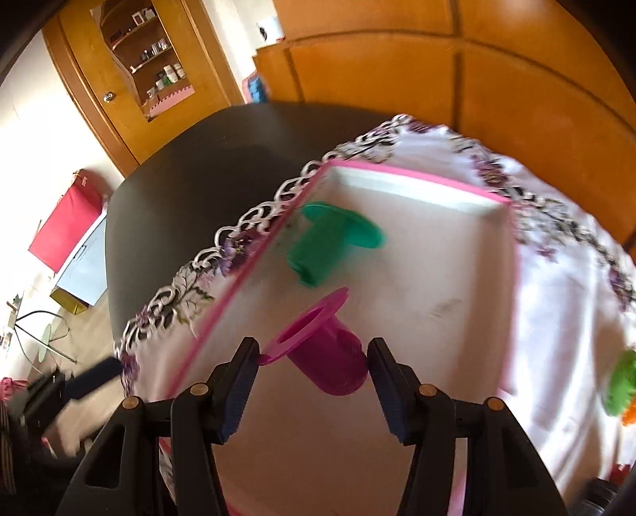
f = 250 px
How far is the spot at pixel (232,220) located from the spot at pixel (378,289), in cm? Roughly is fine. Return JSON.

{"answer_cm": 18}

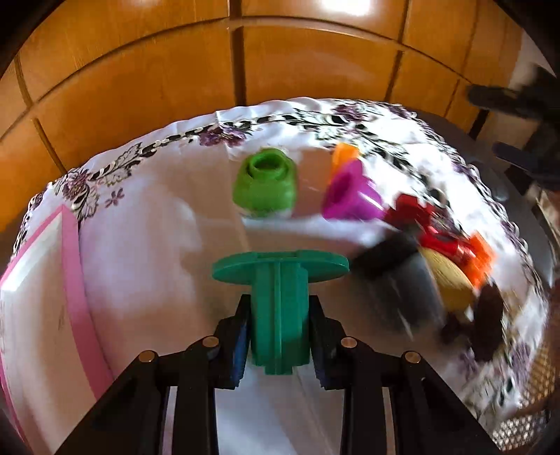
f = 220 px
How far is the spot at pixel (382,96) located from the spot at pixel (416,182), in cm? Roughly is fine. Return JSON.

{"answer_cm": 37}

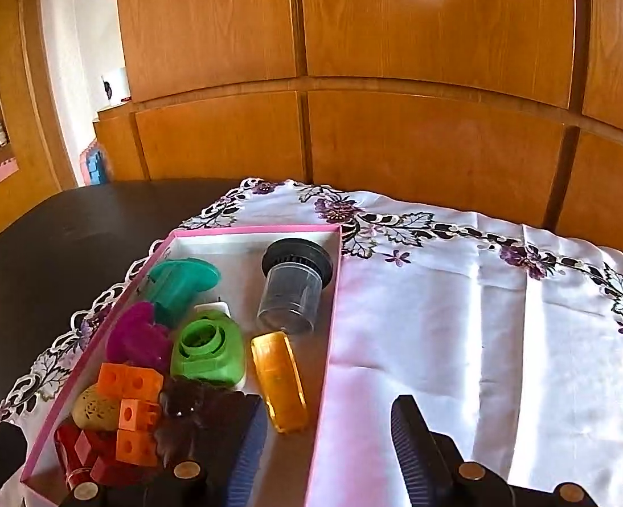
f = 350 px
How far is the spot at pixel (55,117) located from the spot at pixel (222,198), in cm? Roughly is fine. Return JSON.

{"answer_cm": 170}

